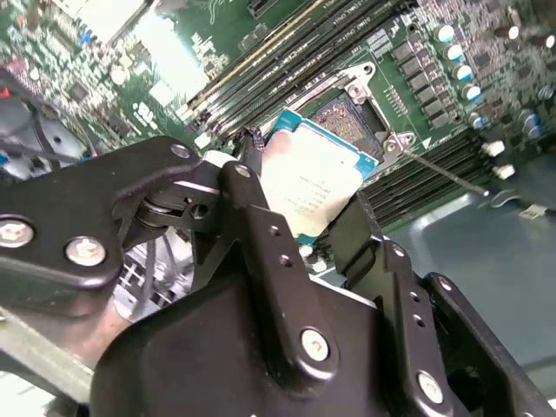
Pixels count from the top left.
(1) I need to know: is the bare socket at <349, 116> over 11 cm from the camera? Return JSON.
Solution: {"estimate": true}
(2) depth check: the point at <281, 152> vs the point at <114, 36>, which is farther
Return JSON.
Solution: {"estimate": "point at <114, 36>"}
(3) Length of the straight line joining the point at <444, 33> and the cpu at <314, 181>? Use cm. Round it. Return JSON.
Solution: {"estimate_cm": 13}
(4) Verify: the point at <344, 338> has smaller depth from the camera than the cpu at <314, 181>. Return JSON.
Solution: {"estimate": true}
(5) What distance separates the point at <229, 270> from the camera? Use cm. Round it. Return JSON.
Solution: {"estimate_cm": 9}
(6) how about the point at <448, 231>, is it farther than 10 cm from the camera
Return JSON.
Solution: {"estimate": true}
